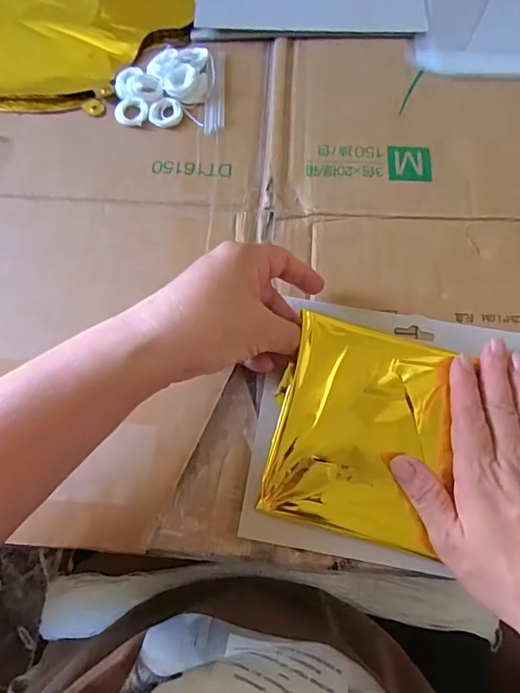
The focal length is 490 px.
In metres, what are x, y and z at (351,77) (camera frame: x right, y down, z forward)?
(0.078, -0.229, 0.419)

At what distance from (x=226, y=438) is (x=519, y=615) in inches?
7.43

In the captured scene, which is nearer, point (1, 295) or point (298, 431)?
point (298, 431)

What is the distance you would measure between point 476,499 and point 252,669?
0.176 metres

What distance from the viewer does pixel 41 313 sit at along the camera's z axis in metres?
0.356

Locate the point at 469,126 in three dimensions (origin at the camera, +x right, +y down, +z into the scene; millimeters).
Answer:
(168, -177, 395)

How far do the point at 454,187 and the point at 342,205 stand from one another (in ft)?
0.285

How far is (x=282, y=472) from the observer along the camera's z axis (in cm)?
31.0

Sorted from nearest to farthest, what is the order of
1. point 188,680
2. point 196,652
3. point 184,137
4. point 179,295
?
point 179,295, point 188,680, point 196,652, point 184,137

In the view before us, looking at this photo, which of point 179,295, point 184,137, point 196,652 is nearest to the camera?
point 179,295

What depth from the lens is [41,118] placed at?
41.4 centimetres

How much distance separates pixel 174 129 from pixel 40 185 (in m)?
0.117

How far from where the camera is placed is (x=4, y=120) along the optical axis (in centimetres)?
41.5

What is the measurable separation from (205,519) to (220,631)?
0.350 ft

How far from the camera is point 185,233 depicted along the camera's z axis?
370 mm

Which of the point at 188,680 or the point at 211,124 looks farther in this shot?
the point at 211,124

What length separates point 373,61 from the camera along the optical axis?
42.4 cm

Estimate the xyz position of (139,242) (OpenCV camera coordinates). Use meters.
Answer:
(-0.091, -0.078, 0.369)

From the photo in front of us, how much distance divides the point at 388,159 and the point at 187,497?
29.5cm

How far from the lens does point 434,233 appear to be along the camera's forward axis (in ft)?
1.197

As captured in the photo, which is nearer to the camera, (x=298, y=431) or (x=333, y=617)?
(x=298, y=431)

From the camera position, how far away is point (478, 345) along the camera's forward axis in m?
0.331

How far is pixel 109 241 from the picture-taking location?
14.63 inches
